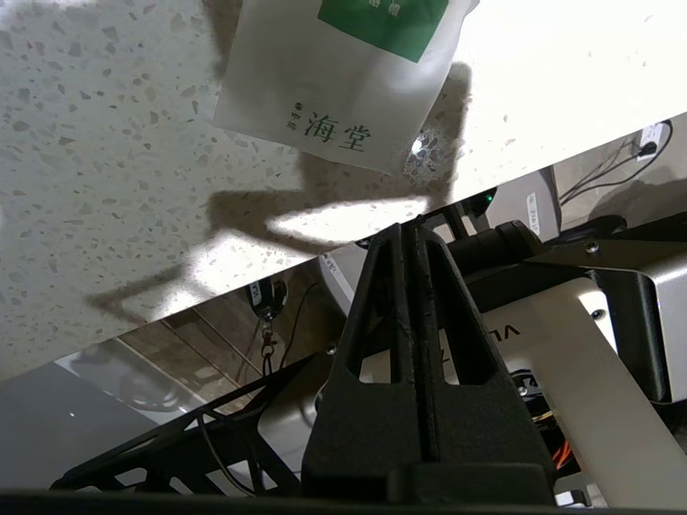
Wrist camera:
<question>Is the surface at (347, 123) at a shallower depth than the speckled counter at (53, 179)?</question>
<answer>yes</answer>
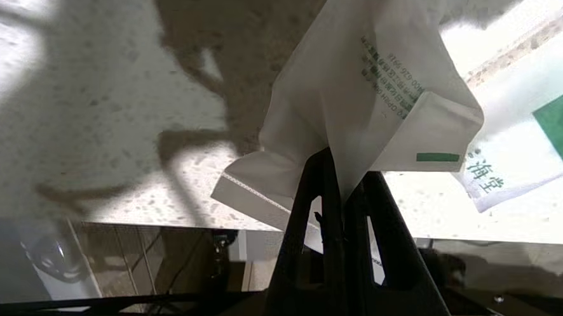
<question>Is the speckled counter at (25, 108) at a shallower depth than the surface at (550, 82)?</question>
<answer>no</answer>
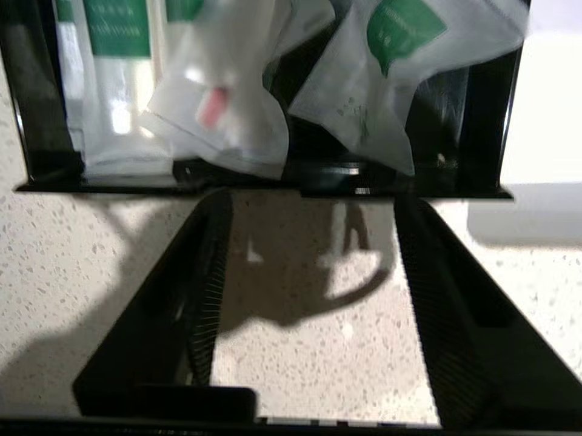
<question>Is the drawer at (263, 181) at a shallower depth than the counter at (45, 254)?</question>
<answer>yes</answer>
